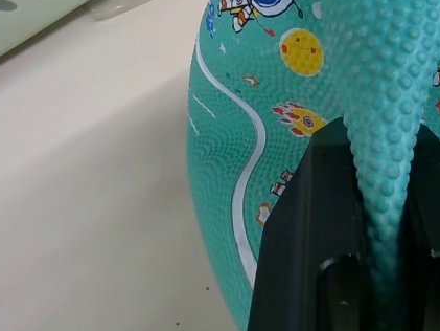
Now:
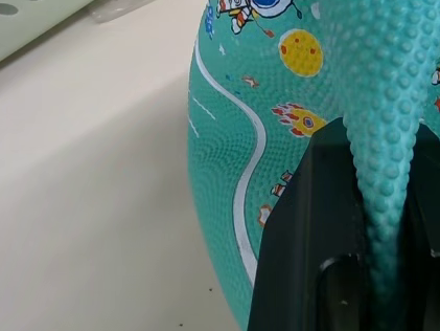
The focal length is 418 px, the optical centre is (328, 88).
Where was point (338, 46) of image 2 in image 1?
[339, 46]
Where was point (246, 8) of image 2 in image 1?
[247, 7]
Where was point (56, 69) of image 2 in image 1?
[55, 66]
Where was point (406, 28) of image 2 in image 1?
[408, 29]
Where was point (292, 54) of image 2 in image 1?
[292, 54]
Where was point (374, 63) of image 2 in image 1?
[376, 63]
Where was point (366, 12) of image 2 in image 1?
[368, 12]
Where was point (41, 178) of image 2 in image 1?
[38, 175]
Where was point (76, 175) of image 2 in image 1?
[74, 173]
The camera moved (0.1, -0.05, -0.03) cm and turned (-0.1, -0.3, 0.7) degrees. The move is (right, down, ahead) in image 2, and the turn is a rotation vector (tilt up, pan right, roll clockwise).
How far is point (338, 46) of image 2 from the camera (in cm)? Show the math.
In image 1: (339, 46)
Lens distortion: small
Without the rotation = (339, 46) rotated by (0.1, 0.3, -0.7) degrees = (341, 45)
Disparity in x = 341 − 338 = 3 px, too small to triangulate
Depth by eye ≈ 6.9 cm
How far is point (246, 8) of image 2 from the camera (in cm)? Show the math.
In image 1: (247, 7)
Lens distortion: small
Without the rotation = (247, 7) rotated by (0.1, 0.3, -0.7) degrees = (248, 7)
Disparity in x = 248 − 246 = 2 px, too small to triangulate
Depth by eye ≈ 11.9 cm
